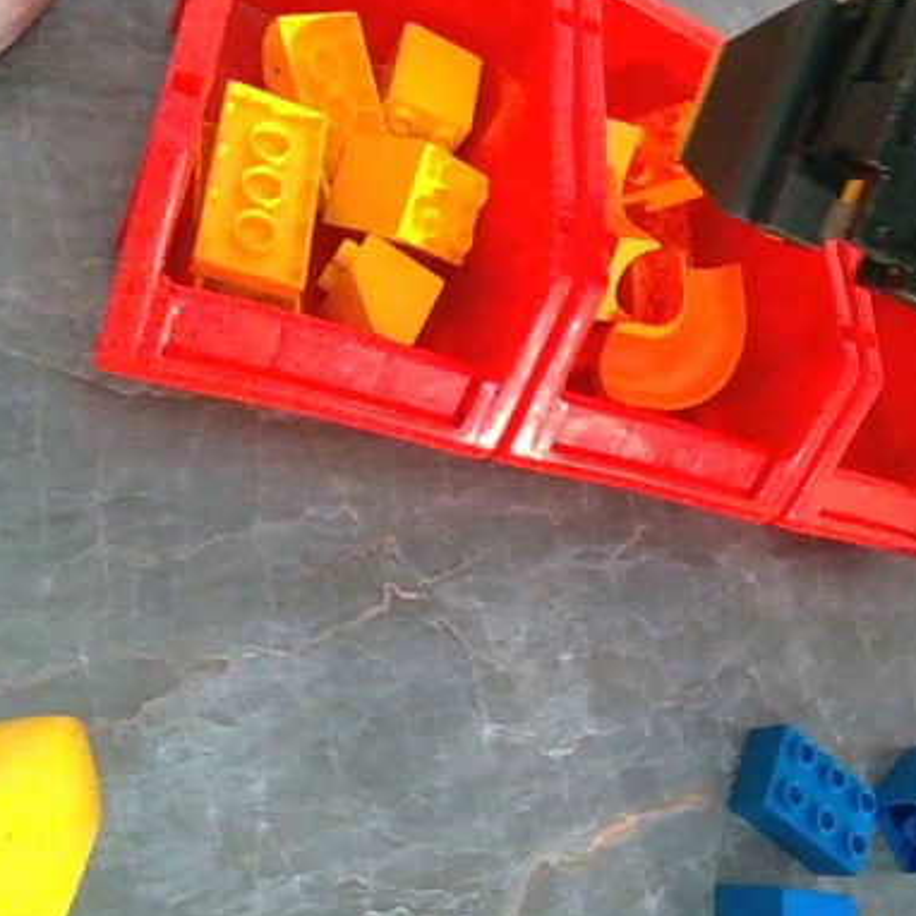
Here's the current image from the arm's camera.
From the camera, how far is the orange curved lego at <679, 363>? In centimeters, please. ~35.3 cm
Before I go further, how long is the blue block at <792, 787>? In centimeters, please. ~5.3 cm
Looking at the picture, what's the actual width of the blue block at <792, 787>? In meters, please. ~0.034 m
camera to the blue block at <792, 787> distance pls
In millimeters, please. ~326 mm
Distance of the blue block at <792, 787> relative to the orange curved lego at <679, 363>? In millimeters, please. ~155 mm
